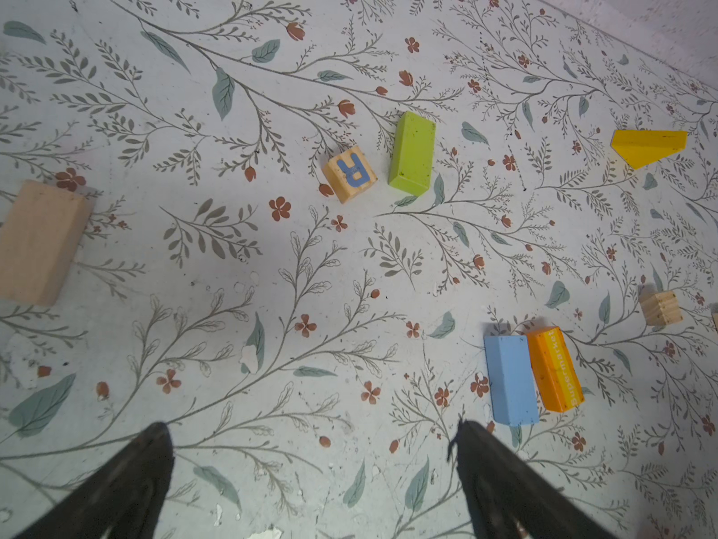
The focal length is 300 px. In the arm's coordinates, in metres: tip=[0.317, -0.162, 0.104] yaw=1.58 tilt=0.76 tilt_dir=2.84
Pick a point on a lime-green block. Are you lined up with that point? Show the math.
Lime-green block: pixel (411, 154)
Spot straight below the gripper: (268, 395)
Offset right in the picture ≈ 0.108 m
Offset up in the picture ≈ 0.169 m
Picture right, in the arm's axes = (cos(yaw), sin(yaw)) = (cos(1.58), sin(1.58)) = (-0.009, 1.000)
Picture up, in the arm's axes = (-sin(yaw), cos(yaw)) = (-1.000, -0.009)
Move = offset right × picture right + offset up × picture up = 0.108 × (-0.009, 1.000) + 0.169 × (-1.000, -0.009) = (-0.170, 0.106) m
New position = tip + move = (0.317, -0.162) + (-0.170, 0.106) = (0.147, -0.056) m
Length of the move = √((-0.170)² + 0.106²) = 0.200 m
Lined up (within 0.02 m)? 0.200 ≥ 0.02, so no
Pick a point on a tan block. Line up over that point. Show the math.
Tan block: pixel (31, 243)
Spot straight below the gripper: (268, 395)
Offset right in the picture ≈ -0.128 m
Offset up in the picture ≈ 0.076 m
Picture right, in the arm's axes = (cos(yaw), sin(yaw)) = (cos(1.58), sin(1.58)) = (-0.009, 1.000)
Picture up, in the arm's axes = (-sin(yaw), cos(yaw)) = (-1.000, -0.009)
Move = offset right × picture right + offset up × picture up = -0.128 × (-0.009, 1.000) + 0.076 × (-1.000, -0.009) = (-0.075, -0.129) m
New position = tip + move = (0.317, -0.162) + (-0.075, -0.129) = (0.242, -0.291) m
Length of the move = √((-0.075)² + (-0.129)²) = 0.149 m
Lined up before moving (within 0.02 m)? 0.149 ≥ 0.02, so no
